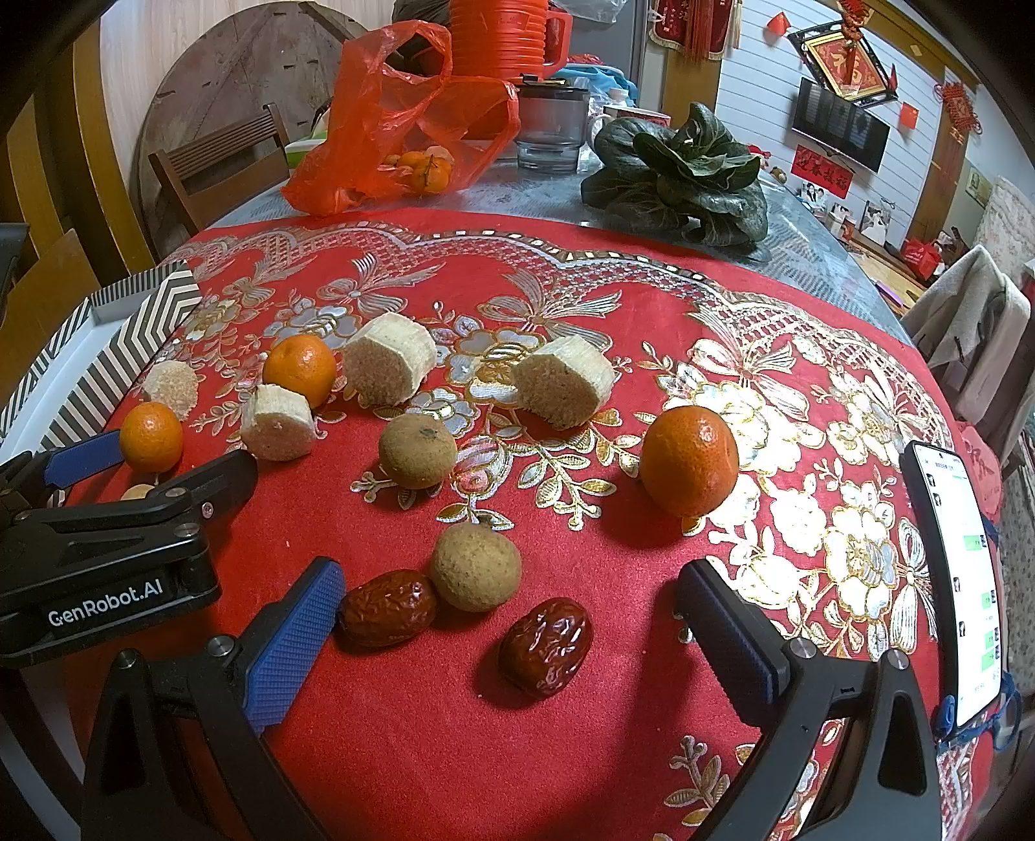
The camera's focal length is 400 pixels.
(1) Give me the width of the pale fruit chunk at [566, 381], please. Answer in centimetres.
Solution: 3.4cm
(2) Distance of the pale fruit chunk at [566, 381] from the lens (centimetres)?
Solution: 13.3cm
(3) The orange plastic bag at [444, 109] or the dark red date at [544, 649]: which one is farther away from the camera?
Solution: the orange plastic bag
